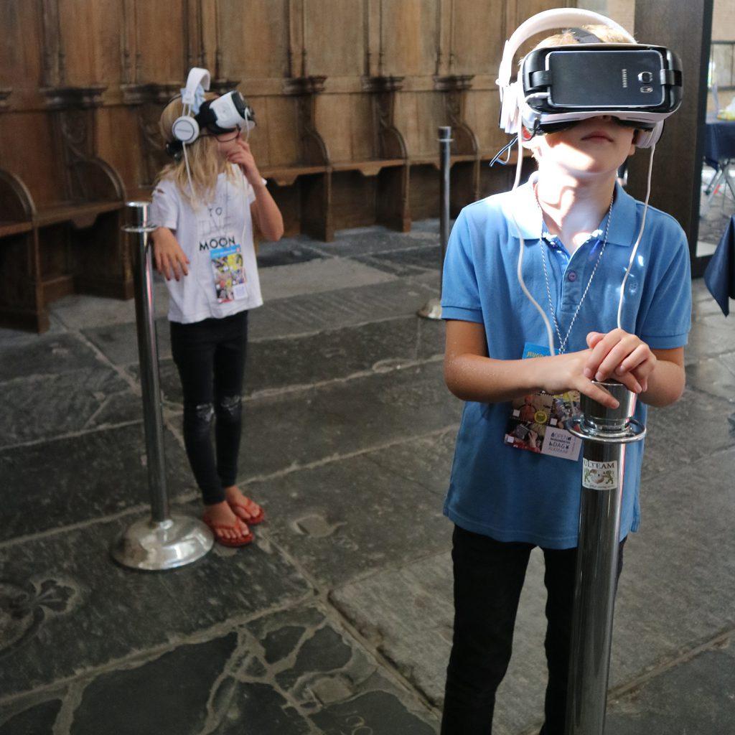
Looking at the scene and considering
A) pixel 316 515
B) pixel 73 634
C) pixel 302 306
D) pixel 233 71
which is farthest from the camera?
pixel 233 71

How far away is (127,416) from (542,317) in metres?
3.08

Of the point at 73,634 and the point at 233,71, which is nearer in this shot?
the point at 73,634

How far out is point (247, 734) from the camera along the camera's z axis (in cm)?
227

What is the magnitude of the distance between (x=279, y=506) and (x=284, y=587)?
57cm

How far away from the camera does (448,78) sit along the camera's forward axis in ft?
28.9

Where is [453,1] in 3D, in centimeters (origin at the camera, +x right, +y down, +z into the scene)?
(78, -332, 875)

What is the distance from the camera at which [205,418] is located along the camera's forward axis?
3.08m

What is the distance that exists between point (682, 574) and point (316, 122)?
6.10 m

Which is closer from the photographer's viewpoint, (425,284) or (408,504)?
(408,504)

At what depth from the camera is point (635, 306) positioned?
154 centimetres

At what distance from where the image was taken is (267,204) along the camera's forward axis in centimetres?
302

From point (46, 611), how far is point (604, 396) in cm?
210

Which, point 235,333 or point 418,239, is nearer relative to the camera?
point 235,333

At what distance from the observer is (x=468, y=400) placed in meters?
1.62

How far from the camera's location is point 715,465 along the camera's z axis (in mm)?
3770

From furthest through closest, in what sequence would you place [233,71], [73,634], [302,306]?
[233,71], [302,306], [73,634]

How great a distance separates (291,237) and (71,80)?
2405 millimetres

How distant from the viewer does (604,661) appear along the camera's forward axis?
53.7 inches

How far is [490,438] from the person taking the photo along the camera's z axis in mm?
1631

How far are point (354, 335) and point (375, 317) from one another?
41cm

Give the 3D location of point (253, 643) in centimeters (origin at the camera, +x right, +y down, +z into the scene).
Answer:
(-31, 75, 263)

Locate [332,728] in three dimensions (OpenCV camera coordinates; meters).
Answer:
(-0.08, 0.85, 2.28)
